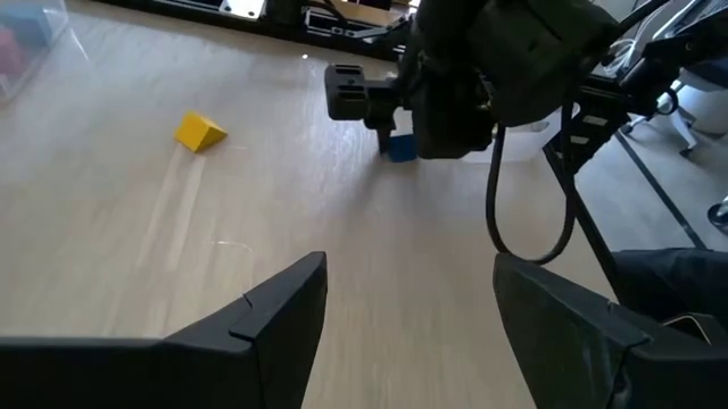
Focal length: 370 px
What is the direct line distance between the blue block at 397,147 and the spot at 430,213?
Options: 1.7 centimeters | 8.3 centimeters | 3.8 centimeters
8.3 centimeters
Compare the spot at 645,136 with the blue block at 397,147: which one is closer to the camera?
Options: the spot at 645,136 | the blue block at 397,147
the blue block at 397,147
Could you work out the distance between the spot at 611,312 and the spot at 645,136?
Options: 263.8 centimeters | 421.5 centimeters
263.8 centimeters
